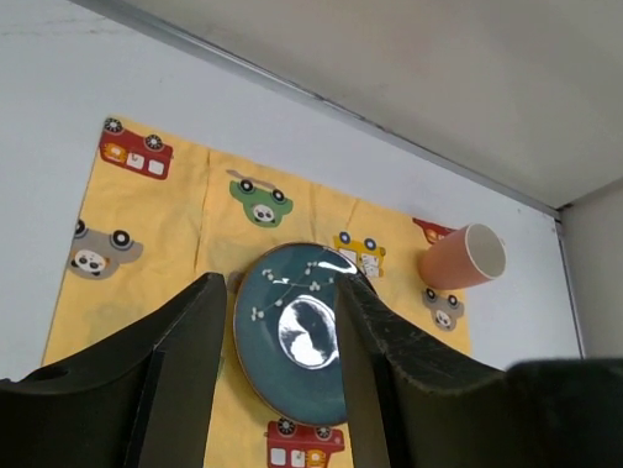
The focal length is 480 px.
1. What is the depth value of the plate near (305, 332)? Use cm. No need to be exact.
57
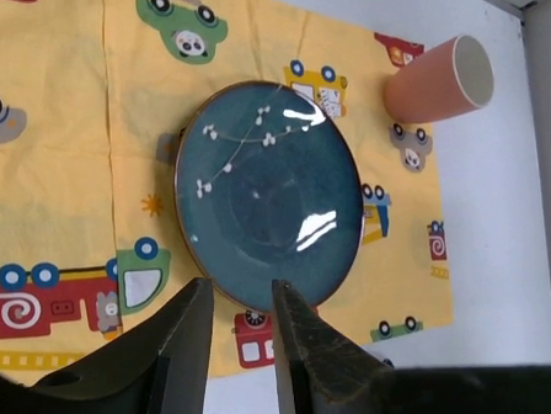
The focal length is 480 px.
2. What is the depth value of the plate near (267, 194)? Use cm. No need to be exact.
45
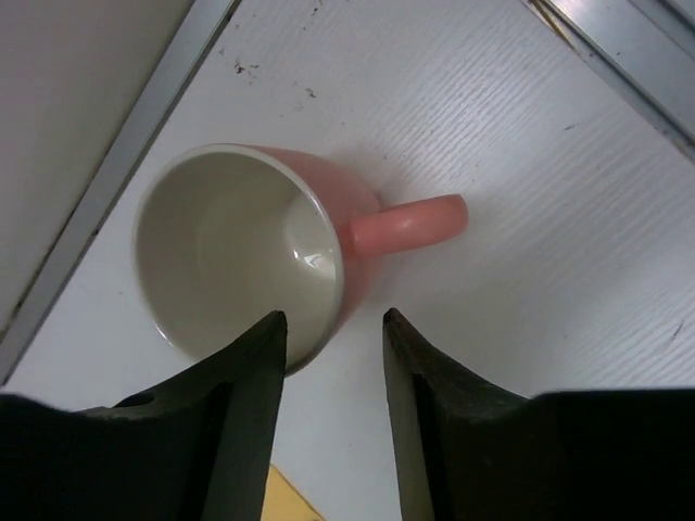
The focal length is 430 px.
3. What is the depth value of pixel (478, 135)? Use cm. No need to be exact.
21
